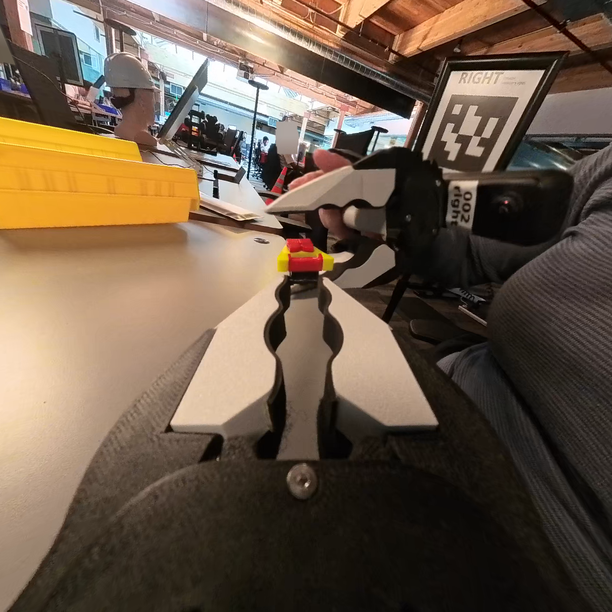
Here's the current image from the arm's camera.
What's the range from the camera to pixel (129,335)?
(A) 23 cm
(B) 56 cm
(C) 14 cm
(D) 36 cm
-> A
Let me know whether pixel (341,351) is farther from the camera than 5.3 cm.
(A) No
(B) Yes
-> B
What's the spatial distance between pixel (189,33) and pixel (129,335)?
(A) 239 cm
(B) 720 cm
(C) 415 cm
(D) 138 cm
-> B
